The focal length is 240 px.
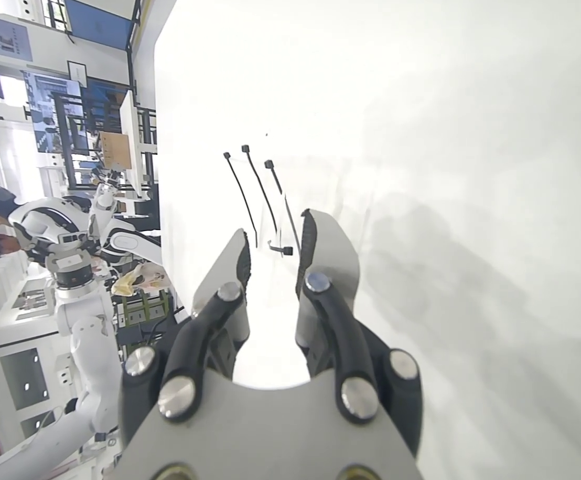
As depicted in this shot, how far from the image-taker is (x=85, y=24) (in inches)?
127.90

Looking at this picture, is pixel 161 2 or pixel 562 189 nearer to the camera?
pixel 562 189

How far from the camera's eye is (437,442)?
0.121 metres

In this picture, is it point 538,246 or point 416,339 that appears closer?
point 538,246

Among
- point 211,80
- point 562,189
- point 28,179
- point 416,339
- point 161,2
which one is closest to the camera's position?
point 562,189

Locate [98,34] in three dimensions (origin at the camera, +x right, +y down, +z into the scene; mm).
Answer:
(-2931, -3150, 3418)

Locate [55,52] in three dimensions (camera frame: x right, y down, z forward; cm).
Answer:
(-363.5, -290.0, 345.6)

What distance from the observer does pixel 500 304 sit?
0.092 m

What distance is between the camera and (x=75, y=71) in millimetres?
3622

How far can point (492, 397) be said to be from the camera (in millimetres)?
99

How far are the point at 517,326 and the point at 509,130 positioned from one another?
0.072 meters

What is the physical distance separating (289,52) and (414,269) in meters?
0.177

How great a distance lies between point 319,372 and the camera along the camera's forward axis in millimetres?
76

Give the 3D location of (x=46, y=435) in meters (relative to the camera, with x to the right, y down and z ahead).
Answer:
(-0.527, 0.420, 0.519)

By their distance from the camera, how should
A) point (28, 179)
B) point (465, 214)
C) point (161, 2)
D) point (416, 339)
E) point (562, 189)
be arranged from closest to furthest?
1. point (562, 189)
2. point (465, 214)
3. point (416, 339)
4. point (161, 2)
5. point (28, 179)

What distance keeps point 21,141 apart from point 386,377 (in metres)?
5.720

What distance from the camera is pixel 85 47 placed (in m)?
3.618

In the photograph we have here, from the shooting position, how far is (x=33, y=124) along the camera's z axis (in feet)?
11.671

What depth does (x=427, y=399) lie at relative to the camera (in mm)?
121

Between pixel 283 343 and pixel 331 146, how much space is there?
0.603 ft

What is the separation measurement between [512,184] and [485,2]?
6.8 centimetres

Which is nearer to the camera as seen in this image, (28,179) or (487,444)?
(487,444)

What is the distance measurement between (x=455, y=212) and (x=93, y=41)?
221.67 inches
